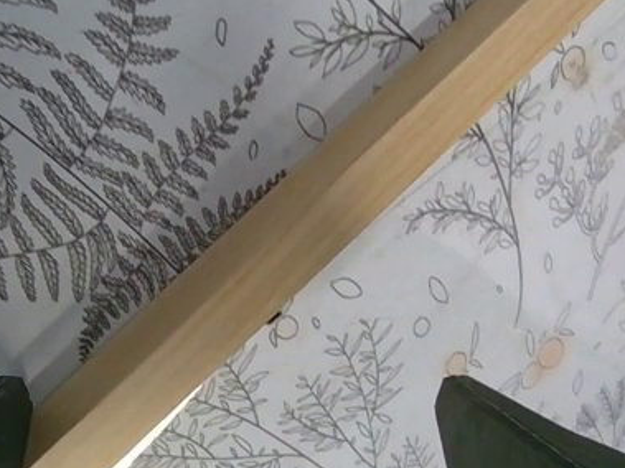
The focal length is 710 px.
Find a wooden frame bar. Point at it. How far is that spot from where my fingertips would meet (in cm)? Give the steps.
Where the fingertips would meet: at (235, 384), depth ≈ 14.9 cm
Wooden frame bar: at (197, 323), depth ≈ 15.3 cm
Ahead = object depth - fingertip depth = 15.3 - 14.9 = 0.4 cm
Right of the fingertips ≈ -0.8 cm
Down from the fingertips ≈ -1.2 cm
Distance = √(ahead² + right² + down²) = √(0.4² + (-0.8)² + (-1.2)²) = 1.5 cm
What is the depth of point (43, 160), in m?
0.135
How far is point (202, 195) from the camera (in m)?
0.153
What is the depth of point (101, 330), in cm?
15.5
